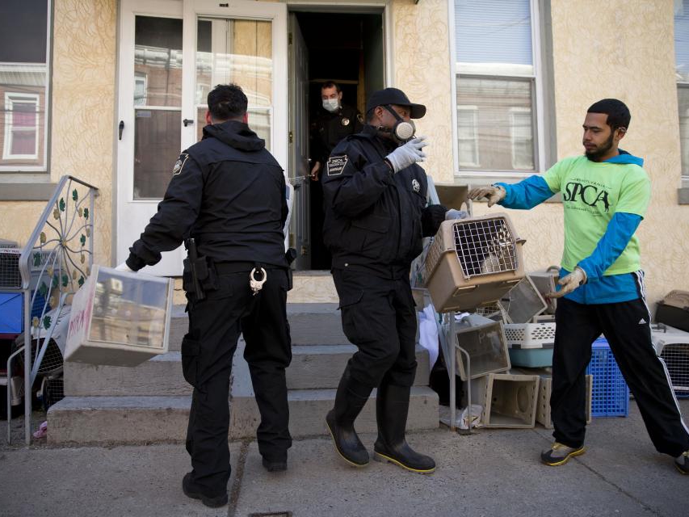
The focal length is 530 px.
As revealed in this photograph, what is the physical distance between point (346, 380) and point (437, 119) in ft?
10.8

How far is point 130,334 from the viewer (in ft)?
7.82

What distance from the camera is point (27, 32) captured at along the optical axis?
16.8 feet

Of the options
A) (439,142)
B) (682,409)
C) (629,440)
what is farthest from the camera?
(439,142)

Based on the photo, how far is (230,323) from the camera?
2.68m

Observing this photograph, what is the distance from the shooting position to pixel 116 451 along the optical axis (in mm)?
3299

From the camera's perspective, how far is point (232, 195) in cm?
273

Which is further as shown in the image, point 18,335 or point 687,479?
point 18,335

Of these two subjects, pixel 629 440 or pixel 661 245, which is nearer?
pixel 629 440

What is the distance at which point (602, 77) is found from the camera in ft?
18.2

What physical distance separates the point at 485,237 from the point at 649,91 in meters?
3.87

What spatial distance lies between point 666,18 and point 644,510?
203 inches

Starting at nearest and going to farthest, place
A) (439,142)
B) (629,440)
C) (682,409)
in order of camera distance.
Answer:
(629,440) < (682,409) < (439,142)

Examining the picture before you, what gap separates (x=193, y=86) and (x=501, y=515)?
4.45 metres

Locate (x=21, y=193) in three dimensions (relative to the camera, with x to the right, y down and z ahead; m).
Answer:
(-2.93, -0.59, 4.78)

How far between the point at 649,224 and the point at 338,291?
13.3 ft

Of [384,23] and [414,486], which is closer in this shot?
[414,486]

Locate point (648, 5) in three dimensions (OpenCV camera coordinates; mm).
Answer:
(3157, -2635, 5644)

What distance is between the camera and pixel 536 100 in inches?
224

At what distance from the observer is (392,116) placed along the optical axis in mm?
2968

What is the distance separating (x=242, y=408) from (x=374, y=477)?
0.99 m

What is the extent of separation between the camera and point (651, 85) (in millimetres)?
5609

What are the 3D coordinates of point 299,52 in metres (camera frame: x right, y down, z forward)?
(-0.49, -2.23, 5.79)
